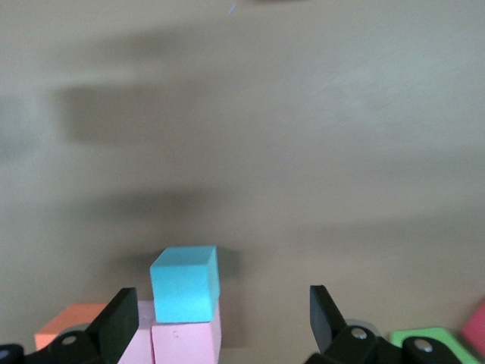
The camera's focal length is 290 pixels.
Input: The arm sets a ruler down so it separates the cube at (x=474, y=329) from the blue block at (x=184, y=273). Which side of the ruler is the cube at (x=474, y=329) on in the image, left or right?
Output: Right
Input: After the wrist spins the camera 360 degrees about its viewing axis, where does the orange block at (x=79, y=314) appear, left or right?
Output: Left
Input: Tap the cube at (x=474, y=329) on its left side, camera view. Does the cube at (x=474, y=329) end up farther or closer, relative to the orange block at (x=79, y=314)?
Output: Farther
